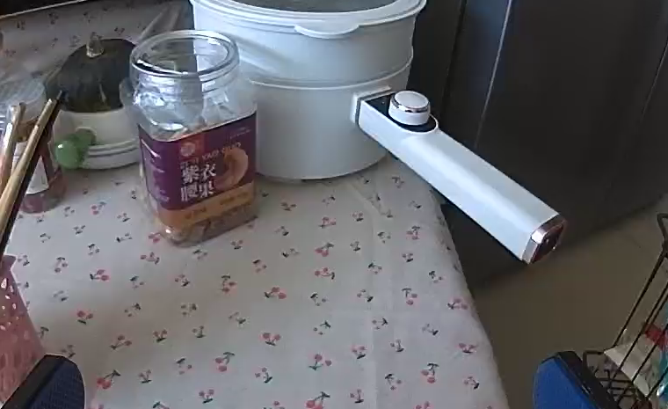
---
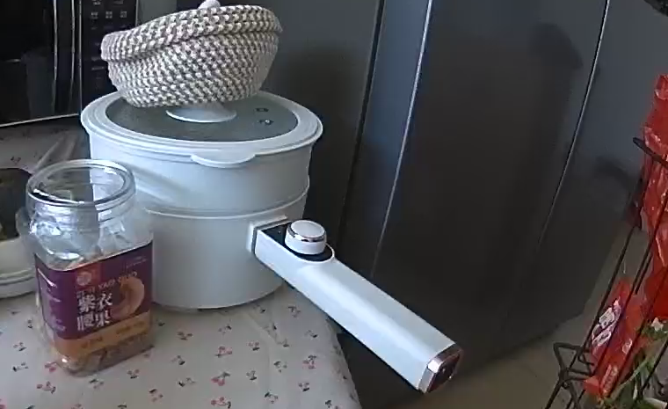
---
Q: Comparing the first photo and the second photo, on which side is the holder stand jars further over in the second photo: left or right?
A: left
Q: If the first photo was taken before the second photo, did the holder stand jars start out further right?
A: yes
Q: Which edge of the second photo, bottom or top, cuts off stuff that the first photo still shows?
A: bottom
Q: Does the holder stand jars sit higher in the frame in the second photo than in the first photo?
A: no
